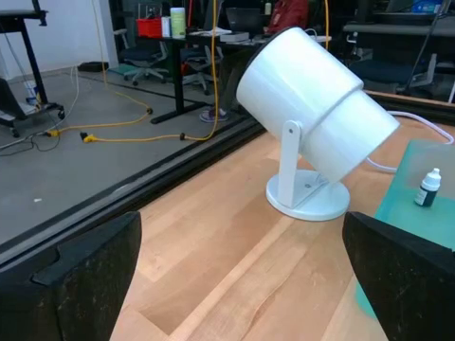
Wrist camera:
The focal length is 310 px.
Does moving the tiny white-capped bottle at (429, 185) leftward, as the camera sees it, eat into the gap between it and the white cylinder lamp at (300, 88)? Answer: Yes.
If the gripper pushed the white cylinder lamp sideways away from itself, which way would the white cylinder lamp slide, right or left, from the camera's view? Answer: Right.
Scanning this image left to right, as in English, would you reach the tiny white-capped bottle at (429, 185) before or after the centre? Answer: After.
